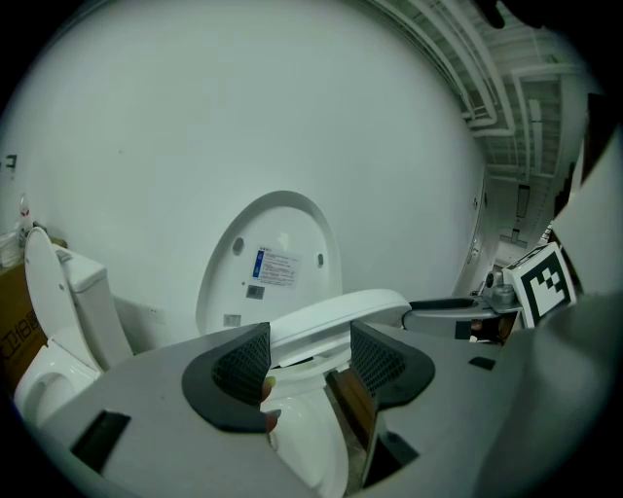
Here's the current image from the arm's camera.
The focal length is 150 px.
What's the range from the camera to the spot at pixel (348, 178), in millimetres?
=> approximately 536mm
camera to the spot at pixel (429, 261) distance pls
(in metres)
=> approximately 0.917m
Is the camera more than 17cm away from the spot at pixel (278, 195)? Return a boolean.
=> true
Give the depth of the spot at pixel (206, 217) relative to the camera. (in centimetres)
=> approximately 40.5cm
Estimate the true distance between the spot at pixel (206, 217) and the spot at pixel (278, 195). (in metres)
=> approximately 0.245m
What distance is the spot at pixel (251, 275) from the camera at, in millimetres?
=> approximately 400mm
